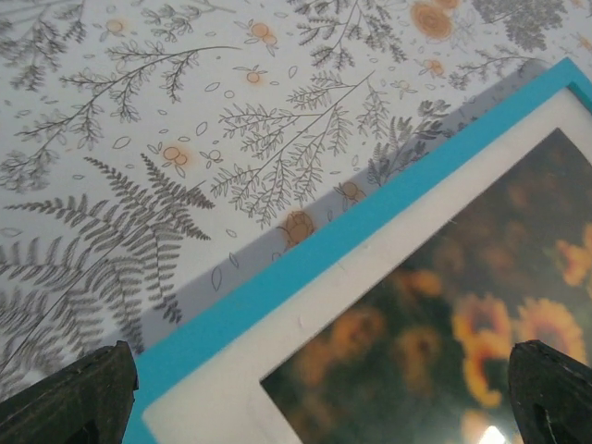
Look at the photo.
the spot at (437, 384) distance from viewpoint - 21 cm
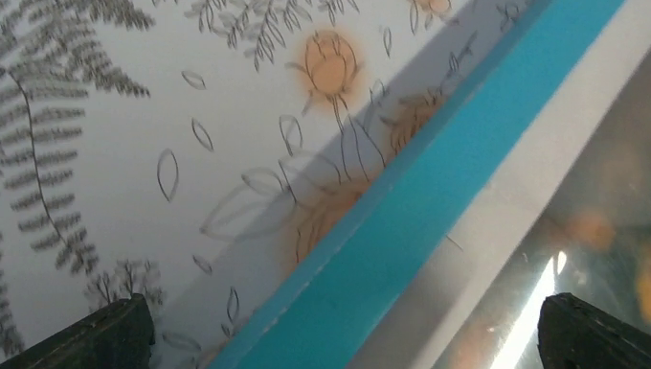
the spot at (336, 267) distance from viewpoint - 11 cm
